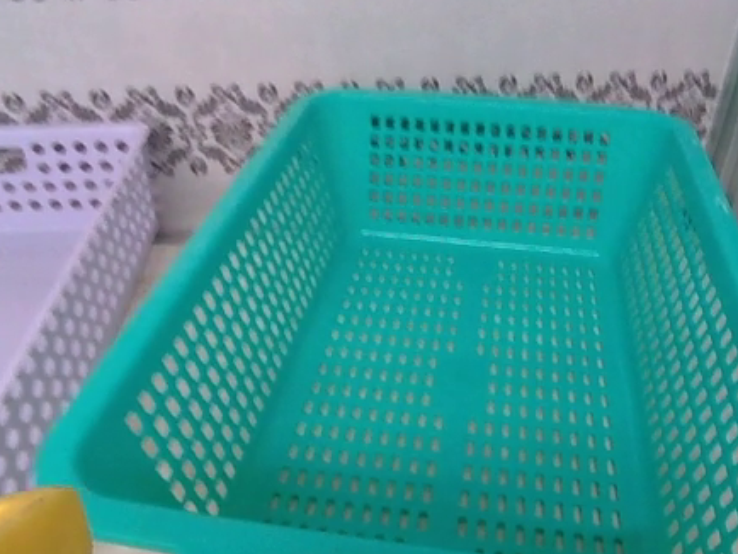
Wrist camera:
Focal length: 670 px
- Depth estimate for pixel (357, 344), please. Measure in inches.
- 16.1 inches.
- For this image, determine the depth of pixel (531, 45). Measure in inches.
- 18.9 inches.
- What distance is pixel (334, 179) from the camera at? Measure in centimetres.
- 46.9 centimetres.
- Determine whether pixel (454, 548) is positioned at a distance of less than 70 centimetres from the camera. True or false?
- True.
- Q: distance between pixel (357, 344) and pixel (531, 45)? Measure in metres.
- 0.255 metres.
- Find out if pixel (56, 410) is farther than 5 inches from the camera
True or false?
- True.
